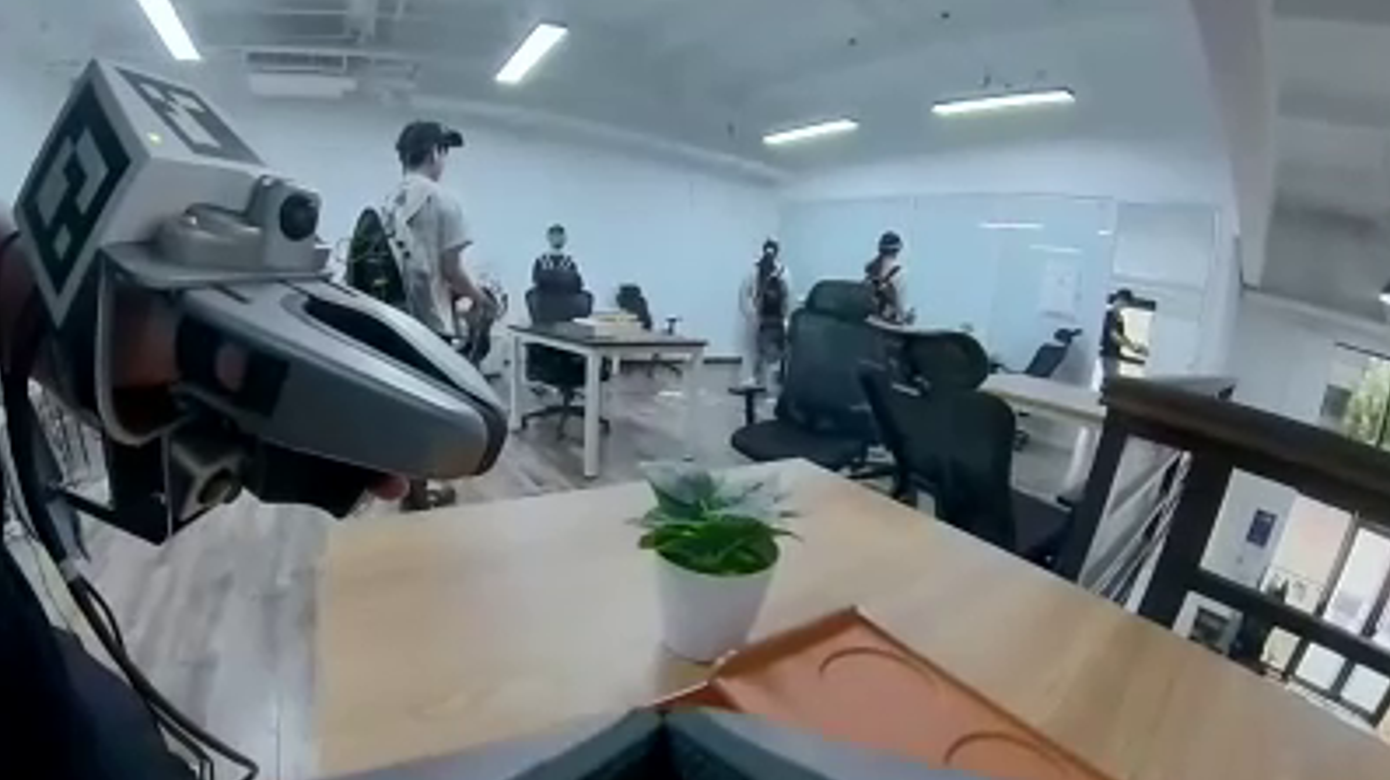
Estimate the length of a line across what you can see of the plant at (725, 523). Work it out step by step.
Physical span ≈ 11.3 cm
Edges: (650, 513), (789, 532)
Span in the image = √((789 − 650)² + (532 − 513)²) = 140 px
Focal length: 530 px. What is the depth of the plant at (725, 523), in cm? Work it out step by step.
Distance = focal length × physical span ÷ span in the image = 530 × 11.3 ÷ 140 = 42.8 cm
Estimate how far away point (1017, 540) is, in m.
1.340
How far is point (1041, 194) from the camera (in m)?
3.904
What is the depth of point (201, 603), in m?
1.478
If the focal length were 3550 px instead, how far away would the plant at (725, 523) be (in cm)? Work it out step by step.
Distance = focal length × physical span ÷ span in the image = 3550 × 11.3 ÷ 140 = 286.5 cm
